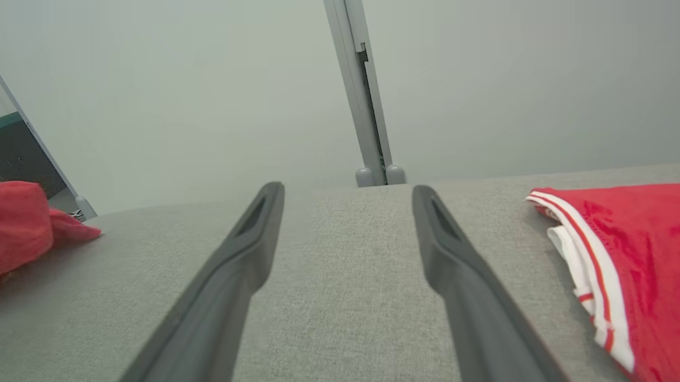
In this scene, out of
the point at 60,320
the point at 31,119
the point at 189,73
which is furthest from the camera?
the point at 31,119

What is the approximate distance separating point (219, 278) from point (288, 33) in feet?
2.102

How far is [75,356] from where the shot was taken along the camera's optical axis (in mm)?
278

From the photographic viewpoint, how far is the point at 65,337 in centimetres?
30.2

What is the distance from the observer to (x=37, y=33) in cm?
78.0

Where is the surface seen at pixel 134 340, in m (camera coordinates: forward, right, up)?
(0.276, -0.167, -0.123)

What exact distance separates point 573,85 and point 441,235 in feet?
2.019

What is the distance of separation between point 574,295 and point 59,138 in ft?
4.113

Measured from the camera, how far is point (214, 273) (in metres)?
0.075

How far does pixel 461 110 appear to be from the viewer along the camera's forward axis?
61.2 centimetres

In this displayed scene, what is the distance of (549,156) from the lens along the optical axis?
0.611 meters

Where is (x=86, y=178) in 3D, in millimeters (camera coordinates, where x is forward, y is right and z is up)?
(1032, -788, 38)

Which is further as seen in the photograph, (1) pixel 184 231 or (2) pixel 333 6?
(2) pixel 333 6

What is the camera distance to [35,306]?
0.362m

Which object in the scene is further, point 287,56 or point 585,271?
point 287,56

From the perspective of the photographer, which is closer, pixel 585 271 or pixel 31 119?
pixel 585 271

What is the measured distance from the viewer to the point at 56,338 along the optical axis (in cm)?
30.4

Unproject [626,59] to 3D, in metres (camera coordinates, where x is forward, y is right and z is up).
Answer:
(0.493, 0.464, 0.214)

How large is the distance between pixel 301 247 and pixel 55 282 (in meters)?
0.310

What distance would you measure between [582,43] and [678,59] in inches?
5.92

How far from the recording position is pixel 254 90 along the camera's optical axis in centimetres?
70.7

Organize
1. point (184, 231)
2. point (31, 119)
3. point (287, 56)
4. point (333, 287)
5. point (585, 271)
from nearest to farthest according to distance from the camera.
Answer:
point (585, 271)
point (333, 287)
point (184, 231)
point (287, 56)
point (31, 119)

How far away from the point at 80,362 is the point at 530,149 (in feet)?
2.316
